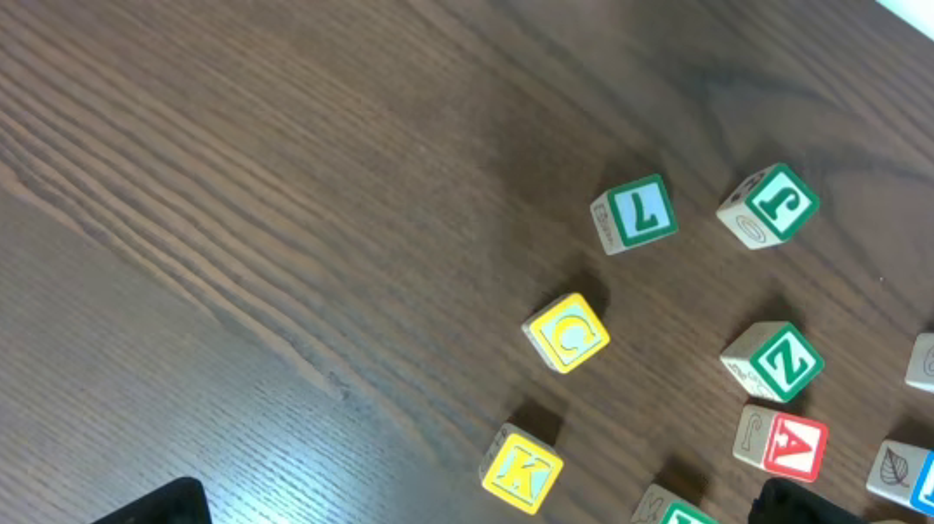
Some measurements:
Would the light-wood cube at pixel (632, 209) go between two walls 1.8 centimeters apart? True or false?
false
Verify: width of the yellow-faced cube at pixel (566, 332) > 4.9 centimeters? True or false?
false
